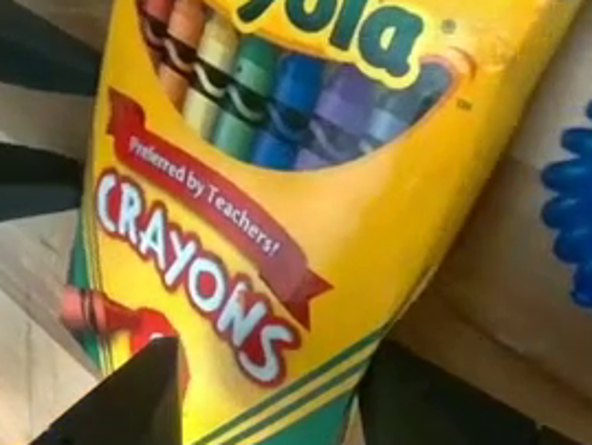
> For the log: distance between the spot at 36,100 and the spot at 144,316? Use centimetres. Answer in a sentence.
The vector from the spot at 36,100 to the spot at 144,316 has a length of 7.1 centimeters.
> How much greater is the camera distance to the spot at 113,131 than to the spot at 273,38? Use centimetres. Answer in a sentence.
The depth gap between the spot at 273,38 and the farther spot at 113,131 is 2.4 centimeters.
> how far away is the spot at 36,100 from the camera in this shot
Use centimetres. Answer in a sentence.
The distance between the camera and the spot at 36,100 comes out to 16.4 centimeters.
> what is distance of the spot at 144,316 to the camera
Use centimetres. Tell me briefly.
The spot at 144,316 sits 12.2 centimeters from the camera.
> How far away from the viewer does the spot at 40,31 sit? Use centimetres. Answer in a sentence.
In camera coordinates, the spot at 40,31 has a depth of 13.0 centimeters.
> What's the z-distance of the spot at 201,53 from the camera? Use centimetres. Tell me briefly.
The spot at 201,53 sits 10.6 centimeters from the camera.
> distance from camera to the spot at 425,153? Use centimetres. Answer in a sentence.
Measured from the camera, the spot at 425,153 is 8.7 centimeters away.
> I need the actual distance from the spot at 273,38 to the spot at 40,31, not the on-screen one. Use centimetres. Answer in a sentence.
From the spot at 273,38 to the spot at 40,31 it is 5.6 centimeters.
